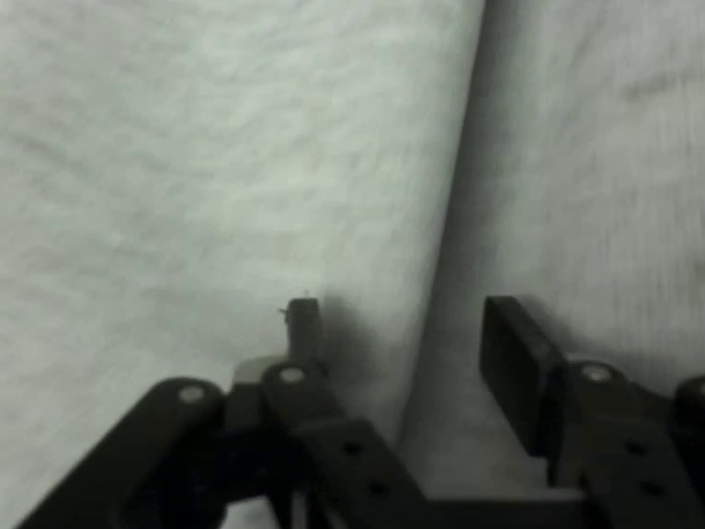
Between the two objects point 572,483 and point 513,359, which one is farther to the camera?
point 513,359

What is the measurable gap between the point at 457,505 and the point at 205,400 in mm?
45

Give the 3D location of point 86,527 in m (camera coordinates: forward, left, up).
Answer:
(0.085, 0.034, -0.034)

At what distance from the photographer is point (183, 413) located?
0.360 ft

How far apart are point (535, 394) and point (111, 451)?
83 mm

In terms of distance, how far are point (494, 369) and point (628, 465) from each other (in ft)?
0.222

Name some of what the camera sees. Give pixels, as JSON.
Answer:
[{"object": "light-grey curtain", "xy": [98, 170]}]

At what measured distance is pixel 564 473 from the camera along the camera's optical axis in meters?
0.113

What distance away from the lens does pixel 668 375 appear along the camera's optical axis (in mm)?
165

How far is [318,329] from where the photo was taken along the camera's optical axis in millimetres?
148

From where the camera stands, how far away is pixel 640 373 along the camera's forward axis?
169mm

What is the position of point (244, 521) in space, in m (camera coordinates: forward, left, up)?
(0.159, 0.026, -0.061)

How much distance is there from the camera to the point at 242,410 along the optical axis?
12.2 centimetres

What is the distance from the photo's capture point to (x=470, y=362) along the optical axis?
20.1cm

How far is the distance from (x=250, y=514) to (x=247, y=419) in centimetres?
5.3

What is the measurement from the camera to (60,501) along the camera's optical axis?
0.293 feet
